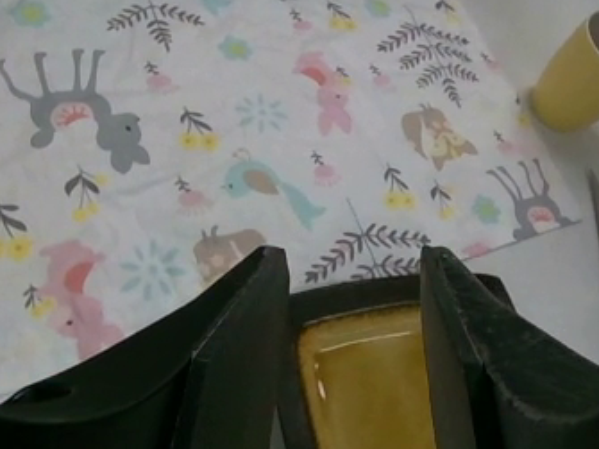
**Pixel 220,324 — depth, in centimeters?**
10.0 centimeters

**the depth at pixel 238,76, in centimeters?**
54.2 centimeters

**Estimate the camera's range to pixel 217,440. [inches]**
3.6 inches

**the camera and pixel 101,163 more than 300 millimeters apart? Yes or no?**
yes

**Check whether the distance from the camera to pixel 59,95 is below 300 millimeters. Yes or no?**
no

